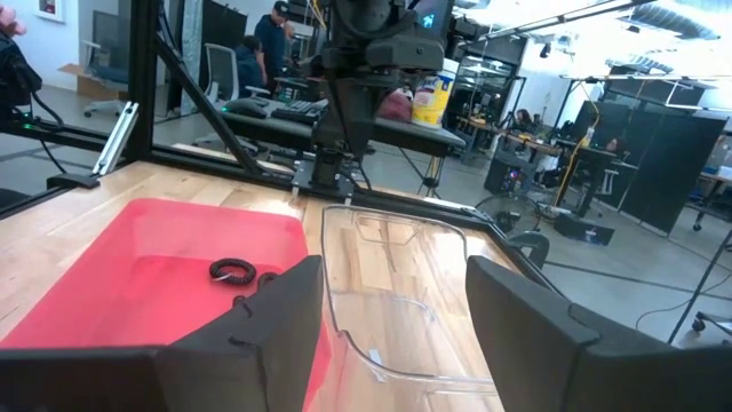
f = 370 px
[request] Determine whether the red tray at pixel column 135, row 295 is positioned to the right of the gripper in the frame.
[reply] No
